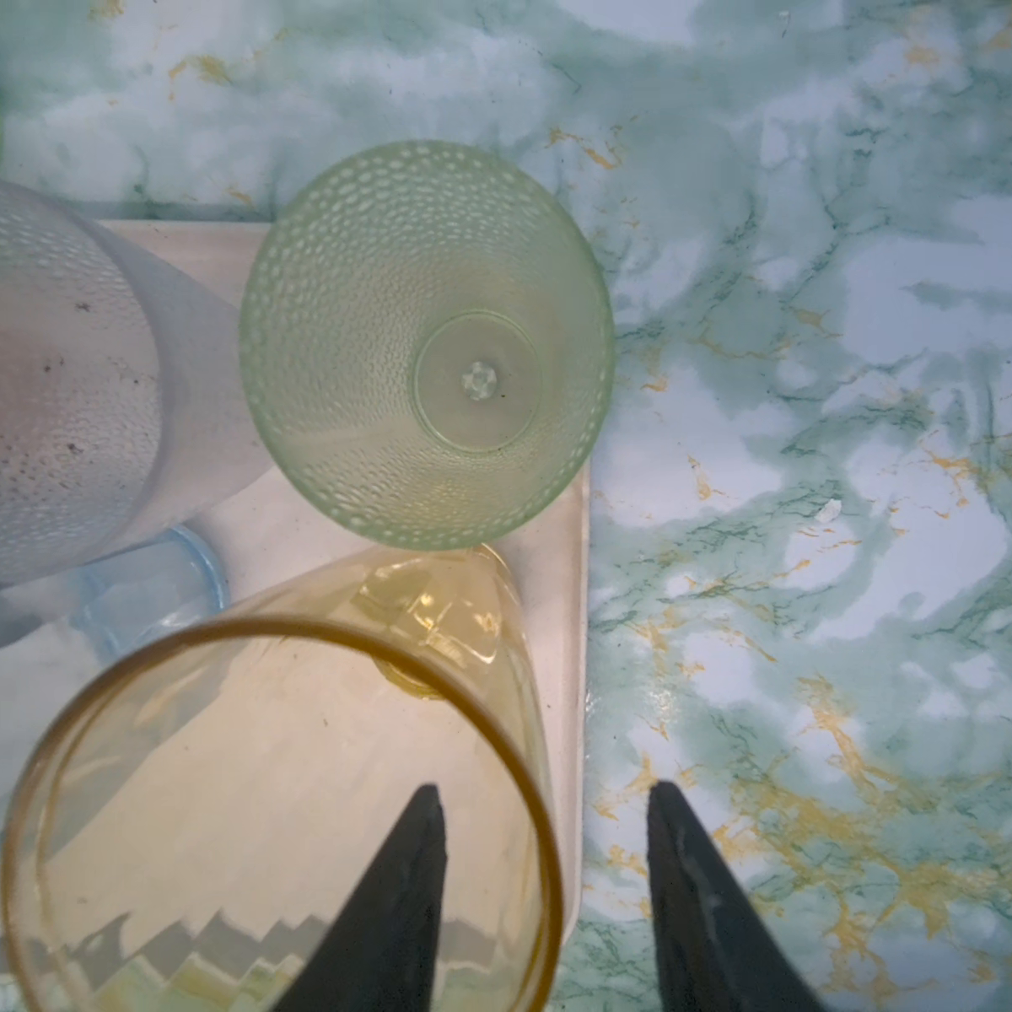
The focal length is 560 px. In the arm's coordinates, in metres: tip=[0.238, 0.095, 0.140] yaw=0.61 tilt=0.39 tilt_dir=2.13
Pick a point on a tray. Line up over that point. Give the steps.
Tray: at (560, 656)
Going straight down, the gripper lands at: (537, 813)
Gap right in the picture ≈ 0.011 m
Gap up in the picture ≈ -0.020 m, after correcting for the viewing angle (in raw pixels, the point is above the landing spot)
Picture right, in the arm's axes = (cos(yaw), sin(yaw)) = (cos(0.61), sin(0.61)) = (0.820, 0.573)
Picture up, in the arm's axes = (-sin(yaw), cos(yaw)) = (-0.573, 0.820)
Move = gap right * picture right + gap up * picture up = 0.011 * (0.820, 0.573) + (-0.020) * (-0.573, 0.820) = (0.020, -0.010) m
New position = tip + move = (0.238, 0.095) + (0.020, -0.010) = (0.258, 0.085) m
Length of the move = sqrt(0.020^2 + (-0.010)^2) = 0.022 m
Lined up before the move (within 0.02 m)? 0.022 >= 0.02, so no
